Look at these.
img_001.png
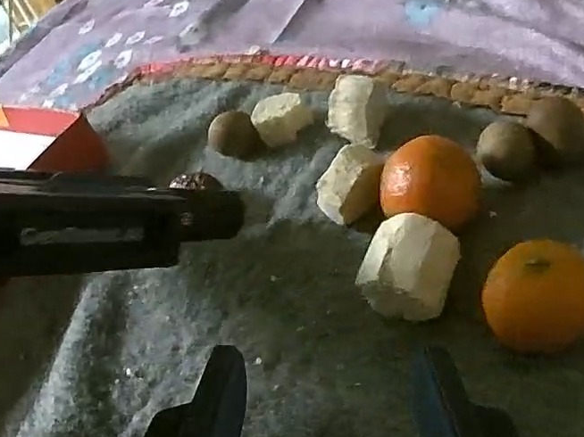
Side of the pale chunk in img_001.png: right.
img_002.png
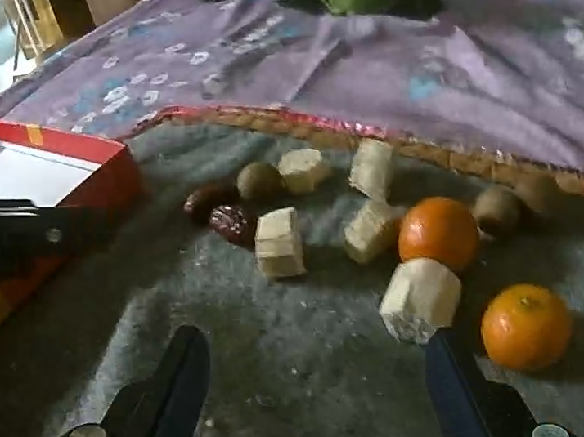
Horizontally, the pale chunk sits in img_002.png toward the right.
